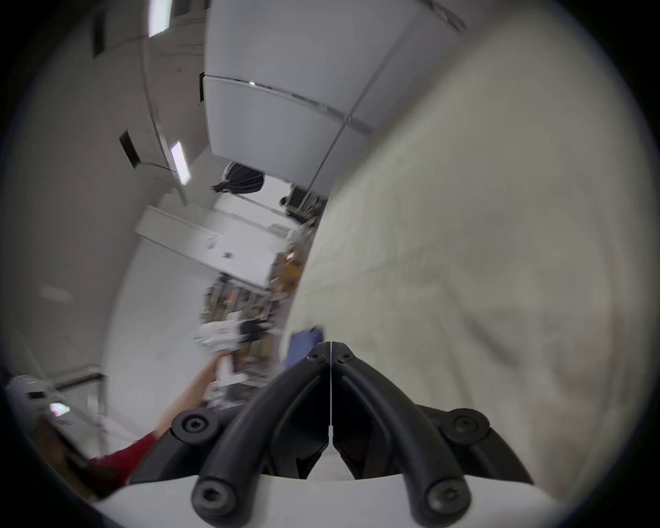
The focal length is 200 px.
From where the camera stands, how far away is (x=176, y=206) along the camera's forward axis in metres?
4.948

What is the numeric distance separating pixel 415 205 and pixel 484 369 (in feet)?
1.081

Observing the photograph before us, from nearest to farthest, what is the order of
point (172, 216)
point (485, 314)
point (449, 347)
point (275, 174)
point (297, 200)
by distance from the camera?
point (485, 314) → point (449, 347) → point (275, 174) → point (297, 200) → point (172, 216)

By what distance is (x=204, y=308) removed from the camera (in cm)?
491.6

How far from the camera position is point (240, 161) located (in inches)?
69.60

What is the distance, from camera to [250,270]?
543.9 centimetres

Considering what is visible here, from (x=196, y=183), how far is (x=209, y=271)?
328.5cm

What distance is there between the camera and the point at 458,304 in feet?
0.733

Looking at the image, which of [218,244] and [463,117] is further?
[218,244]

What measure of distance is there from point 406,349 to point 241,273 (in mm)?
5707

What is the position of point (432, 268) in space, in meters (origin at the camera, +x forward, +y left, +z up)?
(0.286, -0.164, -0.007)

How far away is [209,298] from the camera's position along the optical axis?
16.543 feet

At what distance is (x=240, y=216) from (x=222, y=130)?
15.265 feet

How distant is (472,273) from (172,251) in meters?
6.841

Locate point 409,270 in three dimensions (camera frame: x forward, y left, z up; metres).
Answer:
(0.334, -0.145, -0.011)

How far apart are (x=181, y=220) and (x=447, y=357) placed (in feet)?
22.088

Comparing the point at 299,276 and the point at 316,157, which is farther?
the point at 299,276

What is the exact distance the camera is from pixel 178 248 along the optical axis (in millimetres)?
4622

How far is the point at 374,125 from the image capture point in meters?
1.134

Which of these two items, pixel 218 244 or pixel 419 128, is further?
pixel 218 244

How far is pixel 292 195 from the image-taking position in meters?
3.981

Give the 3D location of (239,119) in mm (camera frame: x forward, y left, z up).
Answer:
(1267, 775, 1246)

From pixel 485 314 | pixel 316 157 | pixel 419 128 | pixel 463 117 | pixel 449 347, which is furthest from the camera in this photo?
pixel 316 157
